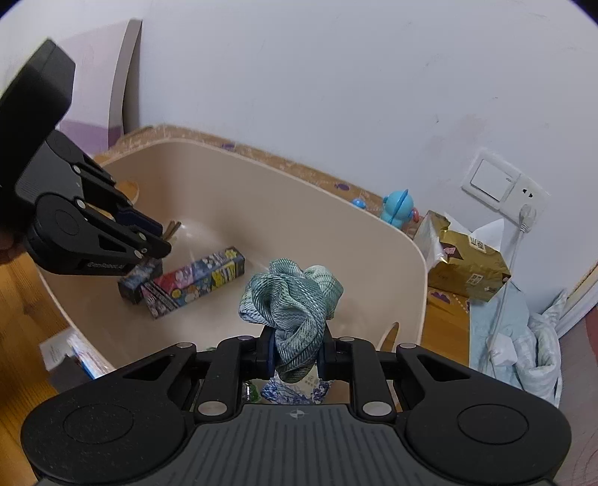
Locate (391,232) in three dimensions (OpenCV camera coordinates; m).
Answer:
(0.080, -0.026, 0.225)

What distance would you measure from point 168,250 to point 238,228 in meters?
0.10

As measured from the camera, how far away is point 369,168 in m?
0.48

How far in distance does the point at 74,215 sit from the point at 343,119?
1.465ft

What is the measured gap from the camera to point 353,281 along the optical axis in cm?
27.2

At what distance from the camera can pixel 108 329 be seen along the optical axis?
0.730 feet

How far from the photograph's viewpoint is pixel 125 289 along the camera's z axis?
0.24 meters

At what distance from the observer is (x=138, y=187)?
10.53 inches

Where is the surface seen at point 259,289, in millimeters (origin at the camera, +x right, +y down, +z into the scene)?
(-17, 12, 128)

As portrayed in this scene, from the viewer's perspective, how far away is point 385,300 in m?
0.24

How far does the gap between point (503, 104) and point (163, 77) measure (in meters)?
0.71

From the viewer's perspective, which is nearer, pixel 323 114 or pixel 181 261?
pixel 181 261

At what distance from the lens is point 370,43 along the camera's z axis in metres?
0.34

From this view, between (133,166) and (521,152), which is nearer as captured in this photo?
(133,166)

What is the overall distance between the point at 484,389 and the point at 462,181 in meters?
0.47

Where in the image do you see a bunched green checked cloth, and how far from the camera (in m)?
(293, 299), 0.127 m

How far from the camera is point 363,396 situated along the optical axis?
0.06 meters

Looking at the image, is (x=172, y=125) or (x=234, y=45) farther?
(x=172, y=125)
